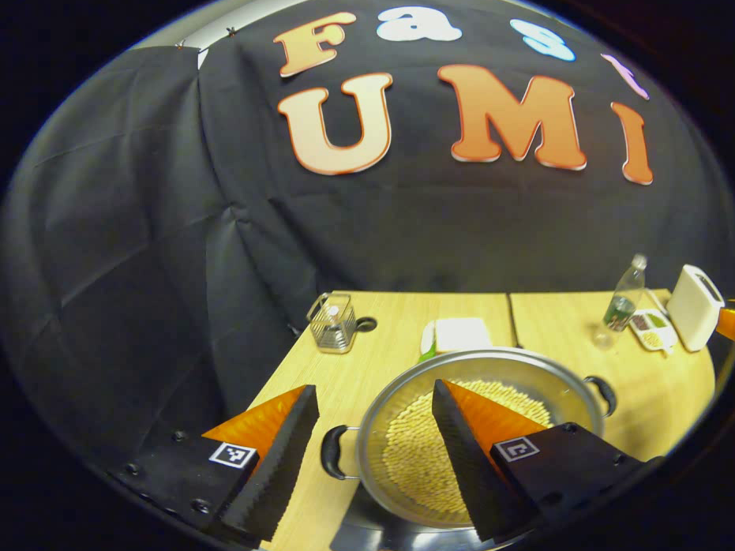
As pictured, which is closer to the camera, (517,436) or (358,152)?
(517,436)

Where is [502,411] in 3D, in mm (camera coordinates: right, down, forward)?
(64, 72, 90)

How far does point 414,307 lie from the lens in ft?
2.094

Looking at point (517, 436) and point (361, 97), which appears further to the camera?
point (361, 97)

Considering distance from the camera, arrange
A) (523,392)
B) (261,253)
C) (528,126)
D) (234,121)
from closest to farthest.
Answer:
(523,392) < (528,126) < (234,121) < (261,253)

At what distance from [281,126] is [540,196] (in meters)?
0.675

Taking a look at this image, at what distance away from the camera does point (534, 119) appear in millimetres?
352

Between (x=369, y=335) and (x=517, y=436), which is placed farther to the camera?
(x=369, y=335)

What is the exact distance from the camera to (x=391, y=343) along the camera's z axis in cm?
52.4

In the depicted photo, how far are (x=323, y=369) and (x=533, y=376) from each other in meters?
0.383

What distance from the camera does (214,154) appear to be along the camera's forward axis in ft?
1.992

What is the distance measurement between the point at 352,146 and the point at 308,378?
0.588 metres

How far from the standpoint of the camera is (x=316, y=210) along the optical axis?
0.672 m

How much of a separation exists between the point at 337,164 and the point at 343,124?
4.70 inches

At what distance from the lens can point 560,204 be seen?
0.473 meters

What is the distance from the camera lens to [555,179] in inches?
17.20

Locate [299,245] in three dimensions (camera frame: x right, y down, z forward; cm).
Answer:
(-21.4, -11.0, 77.2)

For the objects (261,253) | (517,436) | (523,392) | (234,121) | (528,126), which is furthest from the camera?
(261,253)

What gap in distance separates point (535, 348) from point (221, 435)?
0.548 meters

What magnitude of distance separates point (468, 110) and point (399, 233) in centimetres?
39.4

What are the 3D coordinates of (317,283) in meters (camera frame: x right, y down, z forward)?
(-0.167, 0.031, 0.834)

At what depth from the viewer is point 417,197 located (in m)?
0.579

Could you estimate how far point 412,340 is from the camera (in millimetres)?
528
